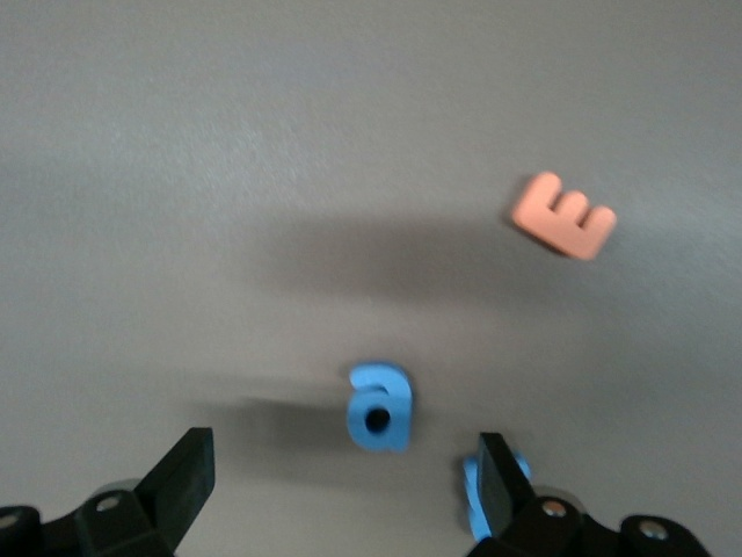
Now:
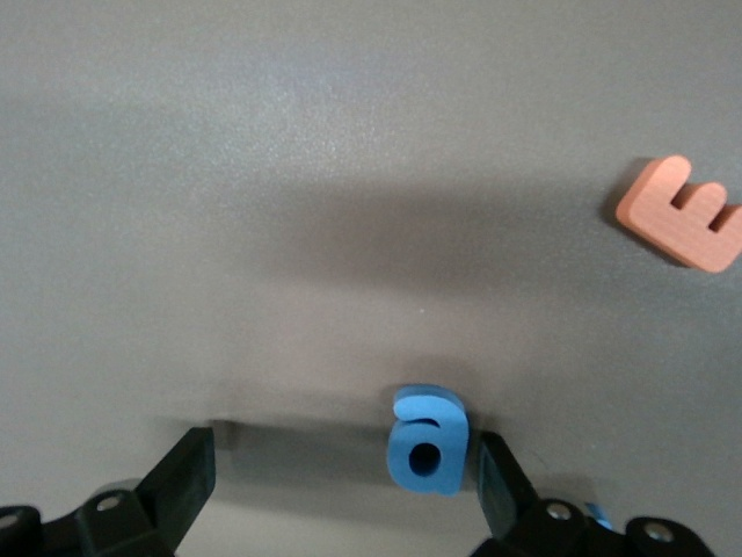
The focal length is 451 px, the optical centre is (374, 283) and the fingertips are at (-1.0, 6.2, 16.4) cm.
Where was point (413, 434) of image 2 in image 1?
[367, 400]
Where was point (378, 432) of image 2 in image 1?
[339, 402]
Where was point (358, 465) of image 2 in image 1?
[325, 431]
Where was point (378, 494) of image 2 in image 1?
[344, 458]
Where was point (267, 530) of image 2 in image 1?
[254, 498]
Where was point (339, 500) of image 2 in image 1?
[314, 466]
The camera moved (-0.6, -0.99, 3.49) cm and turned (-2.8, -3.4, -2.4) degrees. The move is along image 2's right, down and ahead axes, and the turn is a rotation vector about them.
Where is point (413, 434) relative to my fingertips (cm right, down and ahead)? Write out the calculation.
In image 1: (367, 400)
Lens distortion: small
With the camera's turn undone = (367, 400) rotated by (2.8, 3.4, 2.4) degrees = (389, 377)
Parallax in y = 377 - 434 = -57 px
Pixels from centre = 377 - 283 = 94 px
Depth = (focal length * move down - pixels from centre * move ahead) / parallax = (451 * (-0.99) - 94 * 3.49) / (-57) = (-446.49 - 328.06) / (-57) = -774.55 / (-57) = 13.6 cm
Right of the camera = (x - centre x) * depth / focal length = (413 - 374) * 13.6 / 451 = 1.2 cm
Down from the camera = (y - centre y) * depth / focal length = (434 - 283) * 13.6 / 451 = 4.6 cm
Offset = (right, down, depth) - fingertips = (1.2, 4.6, 13.6) - (-1.0, 6.2, 16.4) = (2.2, -1.6, -2.8) cm
Between the fingers? no
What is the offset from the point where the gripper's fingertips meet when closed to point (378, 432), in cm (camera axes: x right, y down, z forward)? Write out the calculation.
In image 1: (339, 402)
Lens distortion: small
With the camera's turn undone = (339, 402) rotated by (2.8, 3.4, 2.4) degrees = (362, 377)
Parallax in y = 377 - 432 = -55 px
Pixels from centre = 377 - 283 = 94 px
Depth = (focal length * move down - pixels from centre * move ahead) / parallax = (451 * (-0.99) - 94 * 3.49) / (-55) = (-446.49 - 328.06) / (-55) = -774.55 / (-55) = 14.1 cm
Right of the camera = (x - centre x) * depth / focal length = (378 - 374) * 14.1 / 451 = 0.1 cm
Down from the camera = (y - centre y) * depth / focal length = (432 - 283) * 14.1 / 451 = 4.7 cm
Offset = (right, down, depth) - fingertips = (0.1, 4.7, 14.1) - (-1.0, 6.2, 16.4) = (1.1, -1.5, -2.3) cm
Between the fingers? maybe
